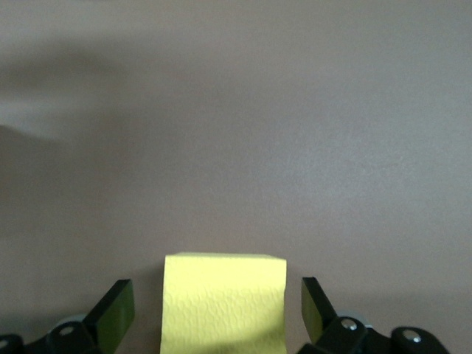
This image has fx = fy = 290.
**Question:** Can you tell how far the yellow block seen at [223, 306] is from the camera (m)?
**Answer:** 0.136 m, roughly.

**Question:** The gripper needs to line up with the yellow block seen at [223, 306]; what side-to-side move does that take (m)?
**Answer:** Approximately 0.004 m to the right.

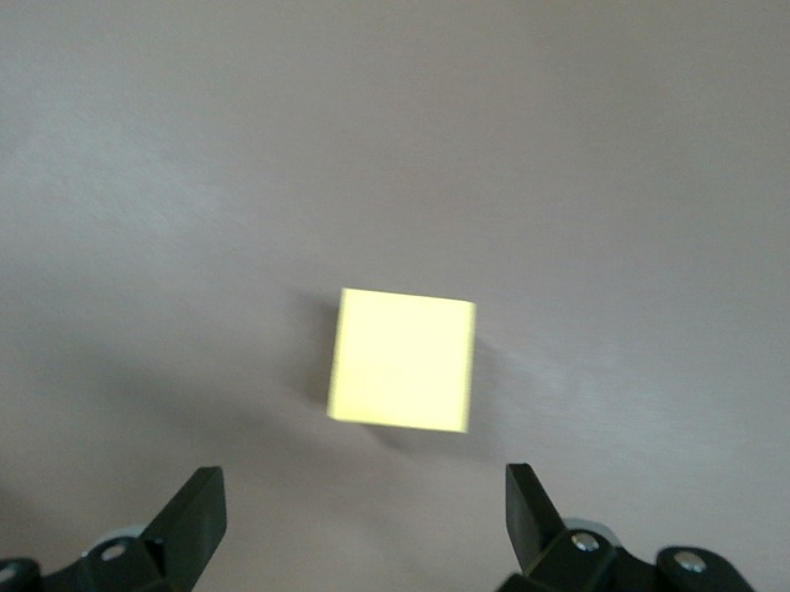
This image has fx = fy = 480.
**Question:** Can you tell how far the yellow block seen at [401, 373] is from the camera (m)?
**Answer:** 0.215 m, roughly.

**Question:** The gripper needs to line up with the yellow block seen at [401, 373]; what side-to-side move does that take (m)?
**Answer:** Approximately 0.013 m to the right.

